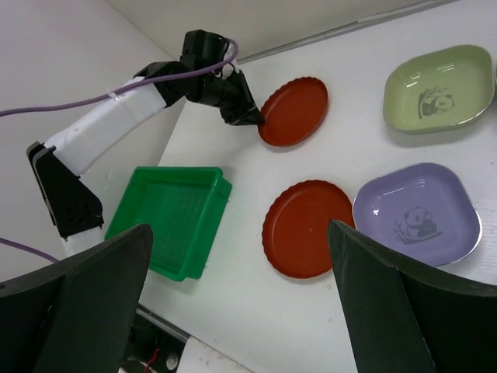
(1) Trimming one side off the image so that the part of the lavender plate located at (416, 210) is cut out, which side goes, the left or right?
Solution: right
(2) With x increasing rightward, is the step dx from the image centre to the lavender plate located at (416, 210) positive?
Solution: yes
